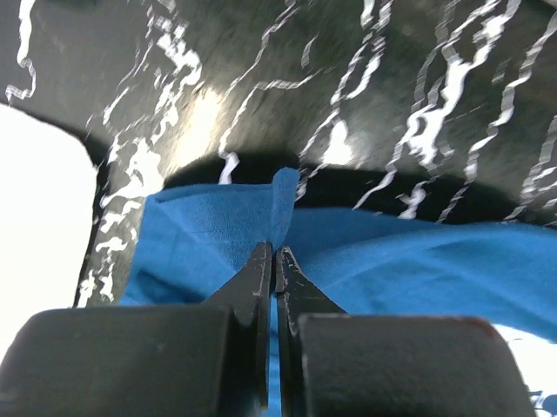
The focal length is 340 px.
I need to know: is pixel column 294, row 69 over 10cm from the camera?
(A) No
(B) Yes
(B)
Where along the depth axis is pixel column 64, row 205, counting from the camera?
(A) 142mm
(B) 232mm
(B)
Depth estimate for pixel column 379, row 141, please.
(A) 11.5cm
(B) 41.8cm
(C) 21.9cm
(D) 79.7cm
(C)
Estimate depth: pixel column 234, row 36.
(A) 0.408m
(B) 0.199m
(B)
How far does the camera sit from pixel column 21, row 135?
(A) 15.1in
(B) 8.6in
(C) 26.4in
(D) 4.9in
(B)
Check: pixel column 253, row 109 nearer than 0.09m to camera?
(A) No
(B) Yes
(A)
